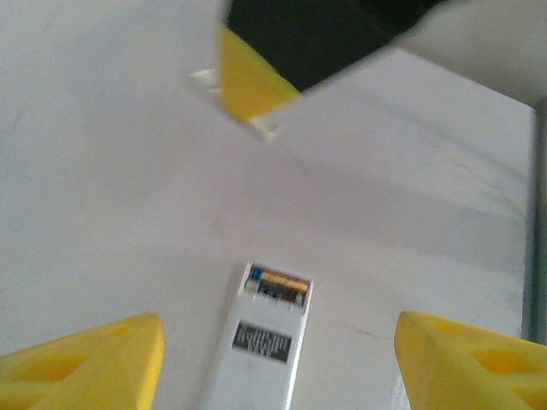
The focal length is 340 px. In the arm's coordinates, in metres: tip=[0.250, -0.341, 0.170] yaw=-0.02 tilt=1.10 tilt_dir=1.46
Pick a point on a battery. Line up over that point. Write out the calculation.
Battery: pixel (253, 371)
Going straight down, the gripper lands at: (240, 396)
Gap right in the picture ≈ 0.008 m
Gap up in the picture ≈ 0.013 m
Picture right, in the arm's axes = (cos(yaw), sin(yaw)) = (cos(-0.02), sin(-0.02)) = (1.000, -0.020)
Picture up, in the arm's axes = (-sin(yaw), cos(yaw)) = (0.020, 1.000)
Move = gap right * picture right + gap up * picture up = 0.008 * (1.000, -0.020) + 0.013 * (0.020, 1.000) = (0.008, 0.013) m
New position = tip + move = (0.250, -0.341) + (0.008, 0.013) = (0.258, -0.328) m
Length of the move = sqrt(0.008^2 + 0.013^2) = 0.015 m
Lined up to begin with (within 0.02 m)? 0.015 < 0.02, so yes
